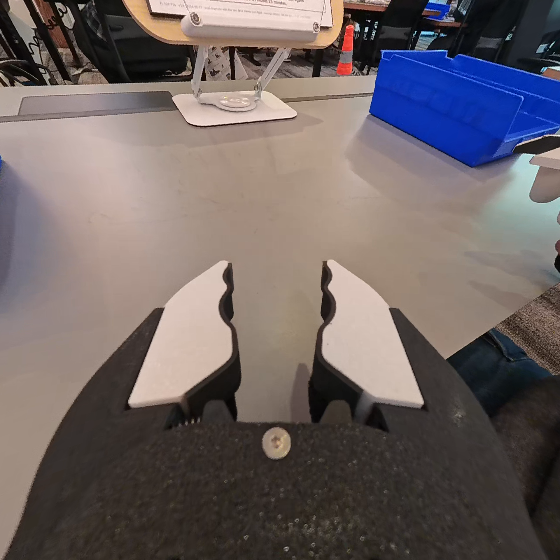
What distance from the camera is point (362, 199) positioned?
32.0cm

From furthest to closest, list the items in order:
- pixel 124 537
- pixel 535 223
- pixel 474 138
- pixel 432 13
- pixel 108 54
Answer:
pixel 432 13, pixel 108 54, pixel 474 138, pixel 535 223, pixel 124 537

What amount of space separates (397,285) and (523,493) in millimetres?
197

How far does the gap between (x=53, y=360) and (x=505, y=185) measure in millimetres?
601

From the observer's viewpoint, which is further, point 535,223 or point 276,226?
point 535,223

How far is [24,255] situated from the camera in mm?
216

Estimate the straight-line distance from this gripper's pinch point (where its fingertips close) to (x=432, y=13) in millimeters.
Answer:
3819

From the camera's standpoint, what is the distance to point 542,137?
0.21m

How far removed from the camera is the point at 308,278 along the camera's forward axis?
0.23 metres

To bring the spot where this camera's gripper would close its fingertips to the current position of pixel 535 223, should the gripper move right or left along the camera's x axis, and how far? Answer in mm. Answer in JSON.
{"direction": "right", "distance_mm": 348}

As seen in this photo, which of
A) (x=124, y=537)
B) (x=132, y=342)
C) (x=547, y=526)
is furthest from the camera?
(x=547, y=526)

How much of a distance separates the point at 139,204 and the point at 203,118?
263mm

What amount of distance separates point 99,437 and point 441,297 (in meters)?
0.26

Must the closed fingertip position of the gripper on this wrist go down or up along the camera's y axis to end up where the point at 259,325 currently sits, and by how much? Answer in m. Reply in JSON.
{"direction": "down", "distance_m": 0.047}

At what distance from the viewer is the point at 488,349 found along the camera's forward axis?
0.33m

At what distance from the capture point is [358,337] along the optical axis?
0.258ft

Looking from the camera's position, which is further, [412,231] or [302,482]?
[412,231]

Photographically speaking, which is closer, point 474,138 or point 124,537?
point 124,537

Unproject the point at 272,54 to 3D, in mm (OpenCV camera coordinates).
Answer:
(-133, -3872, 4032)

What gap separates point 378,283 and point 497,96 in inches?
14.20

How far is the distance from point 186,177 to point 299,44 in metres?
0.30

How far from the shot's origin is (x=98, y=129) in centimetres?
38.0

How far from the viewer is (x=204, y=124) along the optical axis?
0.42 meters

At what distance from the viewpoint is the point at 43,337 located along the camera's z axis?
173 millimetres

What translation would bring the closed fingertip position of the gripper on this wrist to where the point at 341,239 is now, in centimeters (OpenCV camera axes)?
(7.1, -3.6, 12.4)

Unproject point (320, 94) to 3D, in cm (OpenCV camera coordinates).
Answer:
(10.3, -47.0, 59.7)

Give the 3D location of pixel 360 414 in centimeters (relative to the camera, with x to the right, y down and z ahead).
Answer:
(2.2, 3.7, 6.5)
